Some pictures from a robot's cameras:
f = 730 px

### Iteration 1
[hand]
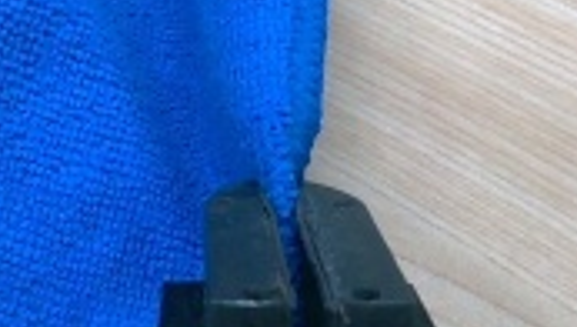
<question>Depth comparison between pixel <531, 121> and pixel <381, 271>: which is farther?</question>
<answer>Pixel <531, 121></answer>
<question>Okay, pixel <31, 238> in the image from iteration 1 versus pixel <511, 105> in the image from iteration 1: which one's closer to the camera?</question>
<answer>Pixel <31, 238> in the image from iteration 1</answer>
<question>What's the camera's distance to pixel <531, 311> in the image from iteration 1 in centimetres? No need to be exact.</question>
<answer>Roughly 14 cm</answer>

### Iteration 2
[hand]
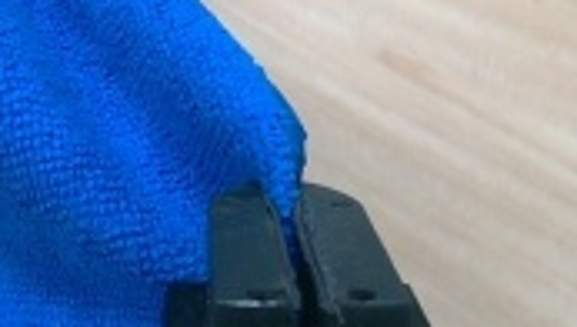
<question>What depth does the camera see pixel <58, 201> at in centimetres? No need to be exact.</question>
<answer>Roughly 12 cm</answer>
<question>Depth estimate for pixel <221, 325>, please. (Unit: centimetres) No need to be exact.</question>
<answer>Roughly 7 cm</answer>
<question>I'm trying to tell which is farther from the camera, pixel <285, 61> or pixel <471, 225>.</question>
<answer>Pixel <285, 61></answer>
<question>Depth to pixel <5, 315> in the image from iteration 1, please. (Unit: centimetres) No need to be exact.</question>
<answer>Roughly 11 cm</answer>
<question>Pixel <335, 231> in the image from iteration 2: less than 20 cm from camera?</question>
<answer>Yes</answer>

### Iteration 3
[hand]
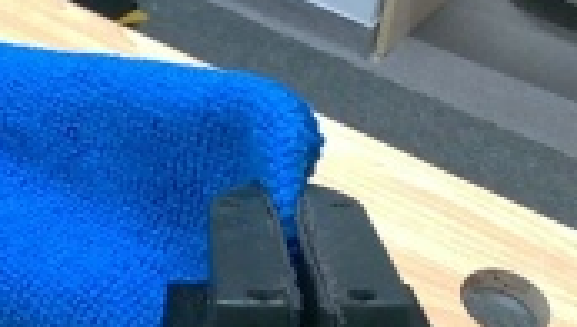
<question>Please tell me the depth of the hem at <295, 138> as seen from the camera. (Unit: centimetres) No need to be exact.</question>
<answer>Roughly 12 cm</answer>
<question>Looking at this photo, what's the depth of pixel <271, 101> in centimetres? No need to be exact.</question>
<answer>Roughly 12 cm</answer>
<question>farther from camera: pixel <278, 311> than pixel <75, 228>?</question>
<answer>No</answer>

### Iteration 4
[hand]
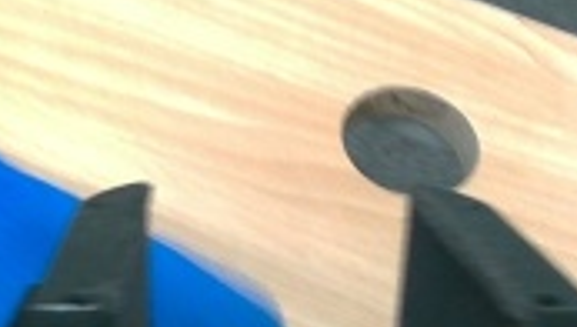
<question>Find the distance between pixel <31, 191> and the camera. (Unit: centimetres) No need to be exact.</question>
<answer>Roughly 22 cm</answer>

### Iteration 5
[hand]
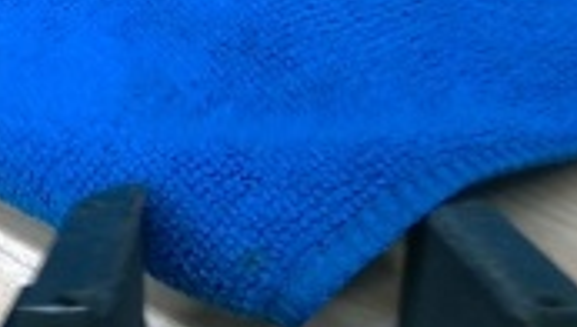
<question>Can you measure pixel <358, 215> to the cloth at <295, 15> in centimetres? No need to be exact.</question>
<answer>Roughly 5 cm</answer>
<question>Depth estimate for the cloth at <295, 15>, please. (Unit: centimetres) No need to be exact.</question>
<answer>Roughly 13 cm</answer>
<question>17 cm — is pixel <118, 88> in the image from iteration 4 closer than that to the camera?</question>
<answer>No</answer>
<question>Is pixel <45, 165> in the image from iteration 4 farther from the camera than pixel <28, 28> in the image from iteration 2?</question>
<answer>Yes</answer>

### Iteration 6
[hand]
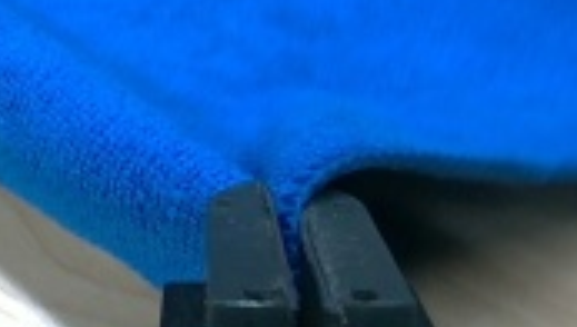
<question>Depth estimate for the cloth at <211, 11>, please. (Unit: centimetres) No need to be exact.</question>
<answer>Roughly 23 cm</answer>
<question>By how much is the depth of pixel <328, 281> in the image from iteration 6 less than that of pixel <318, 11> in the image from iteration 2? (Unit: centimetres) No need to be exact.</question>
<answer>16 cm</answer>
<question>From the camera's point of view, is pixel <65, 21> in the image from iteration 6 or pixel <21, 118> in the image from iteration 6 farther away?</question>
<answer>Pixel <65, 21> in the image from iteration 6</answer>
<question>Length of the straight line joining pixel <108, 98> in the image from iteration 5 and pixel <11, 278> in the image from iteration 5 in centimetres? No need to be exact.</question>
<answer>Roughly 4 cm</answer>
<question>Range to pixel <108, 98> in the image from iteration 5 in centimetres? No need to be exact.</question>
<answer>Roughly 12 cm</answer>
